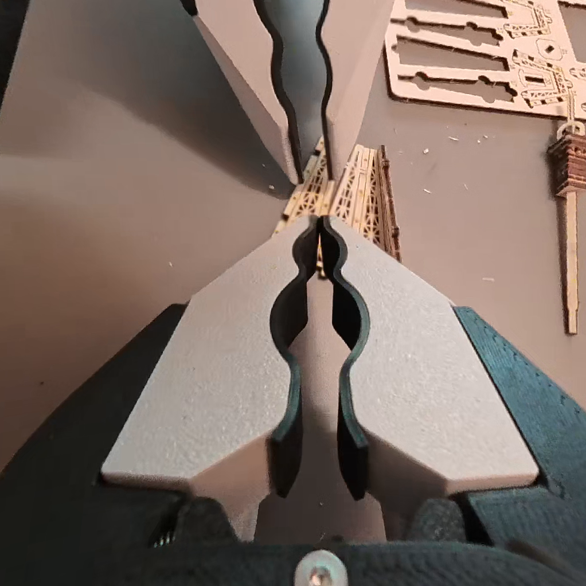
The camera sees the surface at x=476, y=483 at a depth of 0.064 meters.
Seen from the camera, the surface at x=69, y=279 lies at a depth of 0.158 meters.
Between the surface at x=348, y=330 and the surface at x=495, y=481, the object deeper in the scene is the surface at x=348, y=330.
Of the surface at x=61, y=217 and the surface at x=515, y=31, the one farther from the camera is the surface at x=515, y=31.
